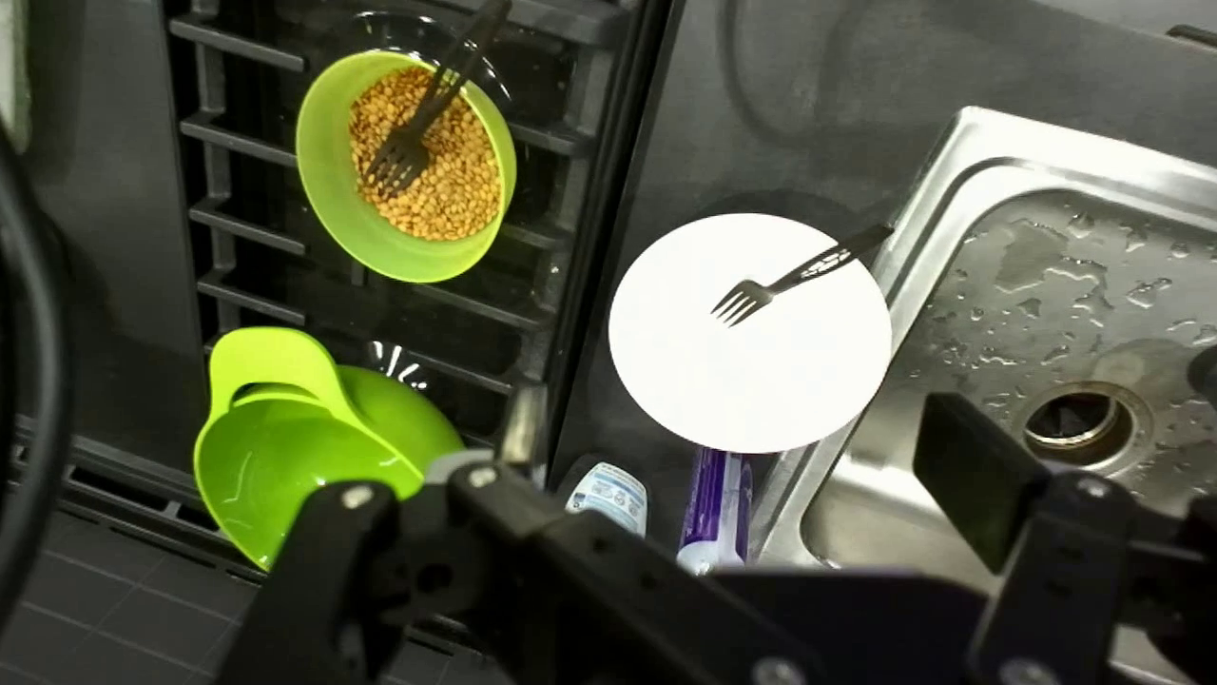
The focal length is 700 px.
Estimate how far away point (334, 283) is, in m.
0.559
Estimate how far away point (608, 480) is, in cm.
60.5
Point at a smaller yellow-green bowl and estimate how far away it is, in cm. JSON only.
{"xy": [328, 171], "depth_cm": 39.0}
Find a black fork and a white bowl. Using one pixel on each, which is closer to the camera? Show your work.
Black fork: at (803, 271), depth ≈ 43.0 cm
White bowl: at (704, 381), depth ≈ 50.9 cm
Comparison: 43.0 < 50.9
Closer: black fork
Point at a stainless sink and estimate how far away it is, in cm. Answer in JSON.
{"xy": [1055, 147], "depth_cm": 41.5}
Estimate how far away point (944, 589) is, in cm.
9.3
